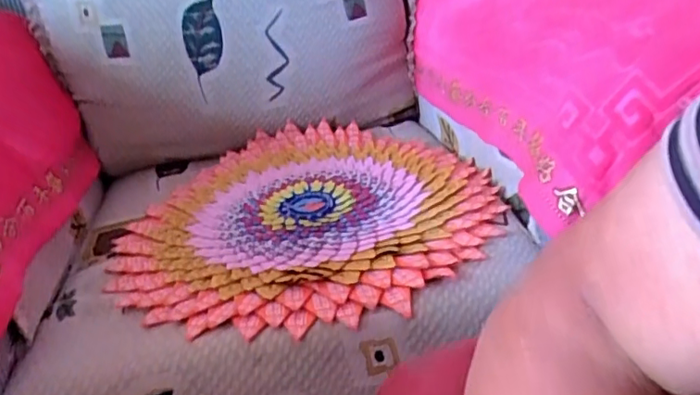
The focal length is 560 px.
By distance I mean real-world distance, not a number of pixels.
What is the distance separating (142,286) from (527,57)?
48.5 centimetres

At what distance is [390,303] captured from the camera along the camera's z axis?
19.88 inches

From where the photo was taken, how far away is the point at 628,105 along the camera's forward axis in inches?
18.56

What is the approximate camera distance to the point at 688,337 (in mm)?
220

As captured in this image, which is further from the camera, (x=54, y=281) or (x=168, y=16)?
(x=168, y=16)

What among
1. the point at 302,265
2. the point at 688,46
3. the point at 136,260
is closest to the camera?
the point at 688,46

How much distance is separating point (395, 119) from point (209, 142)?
0.31 m

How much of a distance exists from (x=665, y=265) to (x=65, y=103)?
876 millimetres

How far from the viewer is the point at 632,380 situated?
248 millimetres

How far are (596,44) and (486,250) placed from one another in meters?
0.22

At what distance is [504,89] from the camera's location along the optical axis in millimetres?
659

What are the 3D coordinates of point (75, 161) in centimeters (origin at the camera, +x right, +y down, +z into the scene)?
(-39.3, -5.1, 80.5)

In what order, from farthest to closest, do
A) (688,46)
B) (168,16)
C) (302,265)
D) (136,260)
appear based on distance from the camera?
1. (168,16)
2. (136,260)
3. (302,265)
4. (688,46)

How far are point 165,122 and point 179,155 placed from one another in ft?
0.18

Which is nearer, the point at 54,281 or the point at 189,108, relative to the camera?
the point at 54,281

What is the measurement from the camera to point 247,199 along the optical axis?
73.6cm

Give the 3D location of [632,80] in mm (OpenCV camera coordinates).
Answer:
(240, -99, 477)

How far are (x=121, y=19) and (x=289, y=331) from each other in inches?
23.37

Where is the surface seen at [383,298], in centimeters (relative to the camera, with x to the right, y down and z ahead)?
(3.1, 9.1, 51.0)

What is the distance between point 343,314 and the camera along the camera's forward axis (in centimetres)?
49.5

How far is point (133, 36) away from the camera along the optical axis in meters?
0.84

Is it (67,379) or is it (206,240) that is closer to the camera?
(67,379)

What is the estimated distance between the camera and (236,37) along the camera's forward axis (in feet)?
2.81
